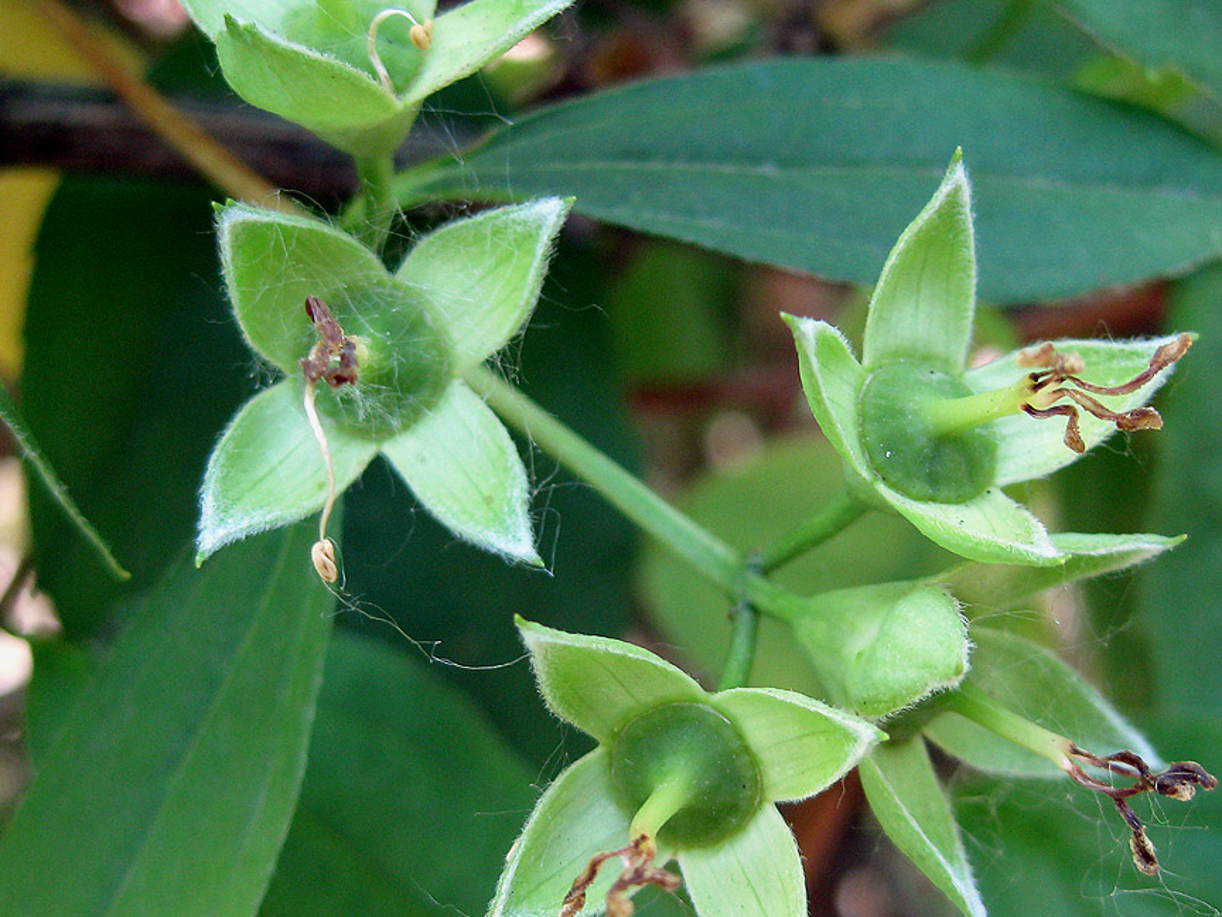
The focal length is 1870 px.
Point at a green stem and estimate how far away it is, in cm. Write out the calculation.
Pixel: (634, 497)
Edges: (470, 372), (789, 616)
Size in the image = √((789 − 470)² + (616 − 372)²) = 402 px
Real size ≈ 1.7 cm
Depth = focal length × real size ÷ size in the image = 1870 × 1.7 ÷ 402 = 7.9 cm
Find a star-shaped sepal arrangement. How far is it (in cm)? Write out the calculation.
Pixel: (962, 409)
Edges: (787, 319), (1115, 537)
Size in the image = √((1115 − 787)² + (537 − 319)²) = 394 px
Real size ≈ 1.6 cm
Depth = focal length × real size ÷ size in the image = 1870 × 1.6 ÷ 394 = 7.6 cm
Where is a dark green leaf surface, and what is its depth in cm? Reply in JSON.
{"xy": [884, 164], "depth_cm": 9.1}
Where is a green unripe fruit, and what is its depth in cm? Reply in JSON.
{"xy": [388, 360], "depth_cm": 7.4}
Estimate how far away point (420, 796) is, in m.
0.093
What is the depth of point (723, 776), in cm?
7.1
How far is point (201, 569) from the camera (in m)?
0.080
